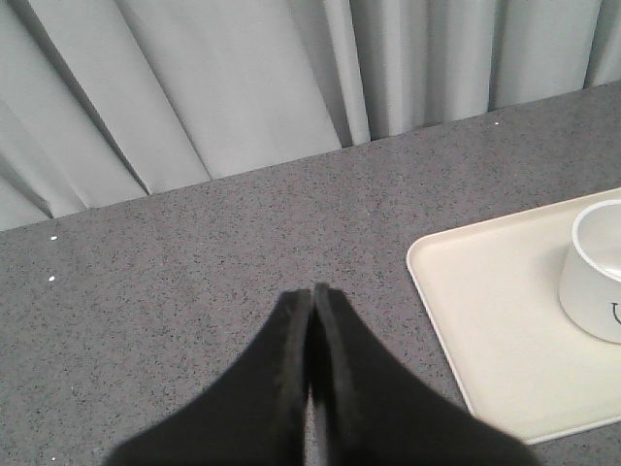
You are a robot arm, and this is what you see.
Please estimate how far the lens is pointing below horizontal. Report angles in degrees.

46

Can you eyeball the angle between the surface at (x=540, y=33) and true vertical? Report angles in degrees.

0

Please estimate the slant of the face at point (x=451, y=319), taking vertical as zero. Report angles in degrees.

88

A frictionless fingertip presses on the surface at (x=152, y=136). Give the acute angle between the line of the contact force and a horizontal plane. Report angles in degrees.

6

